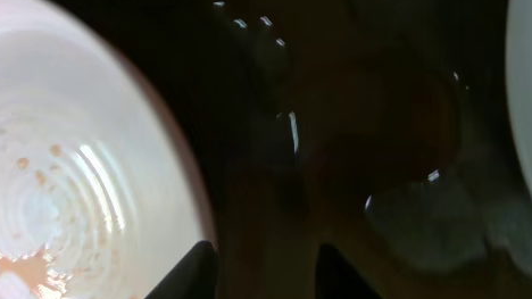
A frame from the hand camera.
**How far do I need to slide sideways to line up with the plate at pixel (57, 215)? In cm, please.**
Roughly 8.3 centimetres left for the plate at pixel (57, 215).

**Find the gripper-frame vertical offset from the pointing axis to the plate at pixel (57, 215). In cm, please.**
The TCP, moving up or down in the tool frame to center on the plate at pixel (57, 215), needs to go 2.4 centimetres down.

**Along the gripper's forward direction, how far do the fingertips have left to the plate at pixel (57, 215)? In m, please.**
0.047 metres or so.

